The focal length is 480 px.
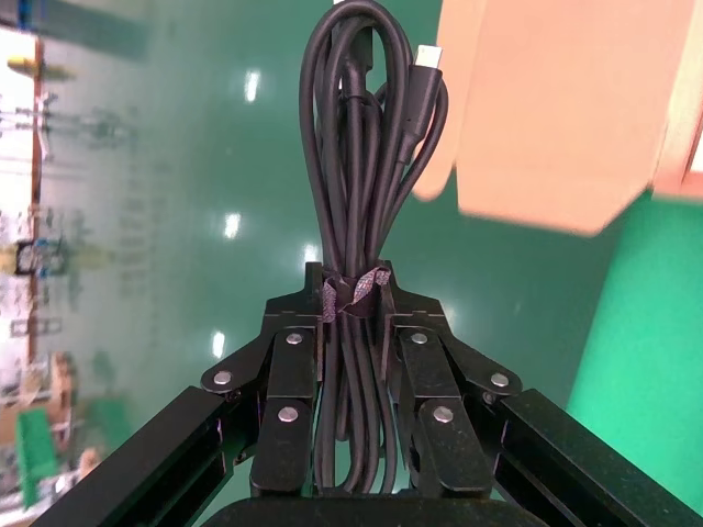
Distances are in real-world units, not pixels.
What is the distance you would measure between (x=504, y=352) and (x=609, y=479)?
0.42 metres

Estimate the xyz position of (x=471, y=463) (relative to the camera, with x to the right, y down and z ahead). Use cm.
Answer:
(2.1, 3.5, 8.4)

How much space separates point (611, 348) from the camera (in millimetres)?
420

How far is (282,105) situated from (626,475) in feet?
2.50

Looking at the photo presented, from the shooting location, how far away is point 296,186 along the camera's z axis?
74.6 cm

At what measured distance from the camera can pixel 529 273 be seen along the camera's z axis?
465 millimetres

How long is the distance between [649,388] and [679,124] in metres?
0.21

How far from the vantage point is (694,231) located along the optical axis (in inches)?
14.83

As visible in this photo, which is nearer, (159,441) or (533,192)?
(159,441)

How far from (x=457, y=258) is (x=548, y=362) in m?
0.14

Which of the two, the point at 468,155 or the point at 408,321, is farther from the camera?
the point at 468,155

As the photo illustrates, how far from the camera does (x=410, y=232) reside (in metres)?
0.57

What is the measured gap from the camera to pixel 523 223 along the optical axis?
462 mm

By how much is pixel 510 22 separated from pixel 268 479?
18.50 inches

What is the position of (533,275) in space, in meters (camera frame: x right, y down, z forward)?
(0.171, 0.011, 0.463)

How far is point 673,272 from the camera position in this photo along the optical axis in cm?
38.7

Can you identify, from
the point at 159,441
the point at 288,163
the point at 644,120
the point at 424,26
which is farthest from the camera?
the point at 288,163

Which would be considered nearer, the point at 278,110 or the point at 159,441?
the point at 159,441

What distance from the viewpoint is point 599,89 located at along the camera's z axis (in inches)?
15.31

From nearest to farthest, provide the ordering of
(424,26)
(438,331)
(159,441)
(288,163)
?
(159,441) < (438,331) < (424,26) < (288,163)

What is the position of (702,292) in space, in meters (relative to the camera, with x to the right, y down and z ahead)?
(0.264, 0.022, 0.374)

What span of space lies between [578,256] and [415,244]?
182mm

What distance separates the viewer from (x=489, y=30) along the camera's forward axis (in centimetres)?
45.7
